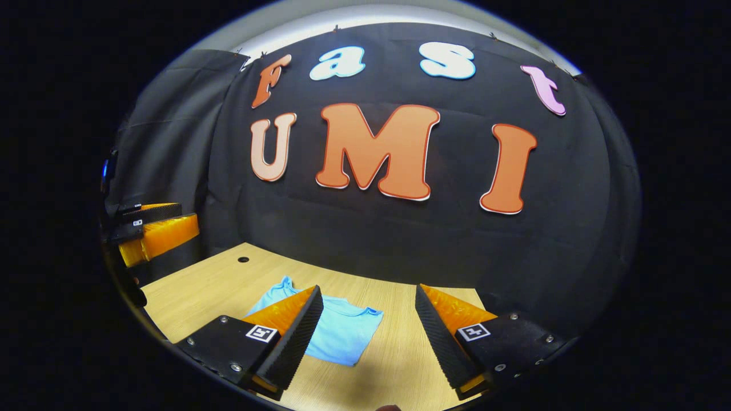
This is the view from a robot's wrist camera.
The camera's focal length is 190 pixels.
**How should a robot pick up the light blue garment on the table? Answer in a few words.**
Pinch an edge and lift gently.

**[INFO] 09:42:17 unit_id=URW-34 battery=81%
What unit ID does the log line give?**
The unit ID in the log line is URW-34.

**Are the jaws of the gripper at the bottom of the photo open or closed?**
The gripper's jaws are open.

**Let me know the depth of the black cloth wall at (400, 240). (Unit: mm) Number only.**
560

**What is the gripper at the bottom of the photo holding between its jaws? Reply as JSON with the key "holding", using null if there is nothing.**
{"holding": null}

